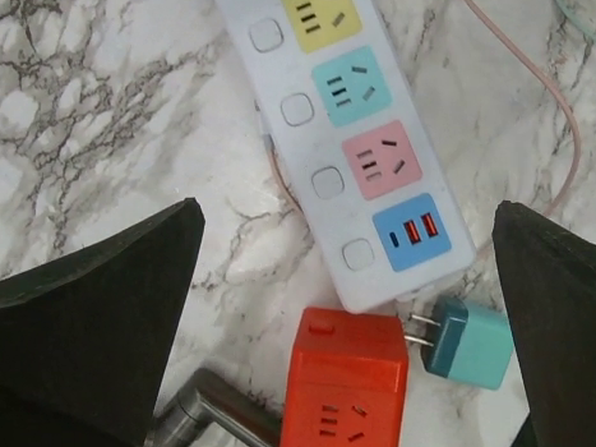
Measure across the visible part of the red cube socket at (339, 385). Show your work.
Physical size ≈ 5.7 cm
Endpoints: (289, 379), (404, 393)
Size in pixels = √((404 - 289)² + (393 - 379)²) = 116 px
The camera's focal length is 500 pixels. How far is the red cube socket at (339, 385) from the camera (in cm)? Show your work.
Depth = focal length · physical size / size in pixels = 500 · 5.7 / 116 = 24.6 cm
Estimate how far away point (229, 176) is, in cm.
29.6
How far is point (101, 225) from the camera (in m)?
0.30
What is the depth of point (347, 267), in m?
0.27
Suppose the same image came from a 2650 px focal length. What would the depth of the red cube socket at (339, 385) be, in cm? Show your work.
Depth = focal length · physical size / size in pixels = 2650 · 5.7 / 116 = 130.2 cm
